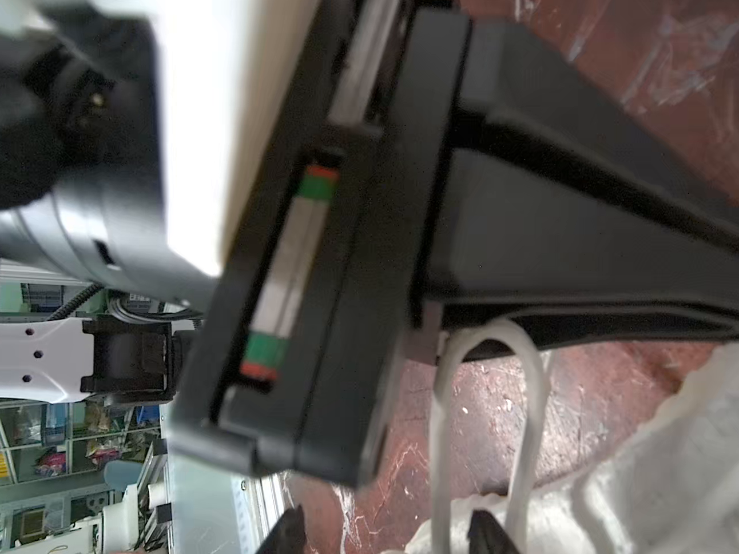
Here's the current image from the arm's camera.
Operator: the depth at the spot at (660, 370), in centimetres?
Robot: approx. 12.4 centimeters
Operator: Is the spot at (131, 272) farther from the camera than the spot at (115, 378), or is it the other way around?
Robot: the spot at (115, 378)
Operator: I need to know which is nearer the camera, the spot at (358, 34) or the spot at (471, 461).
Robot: the spot at (358, 34)
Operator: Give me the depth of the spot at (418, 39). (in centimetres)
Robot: approx. 6.5 centimeters
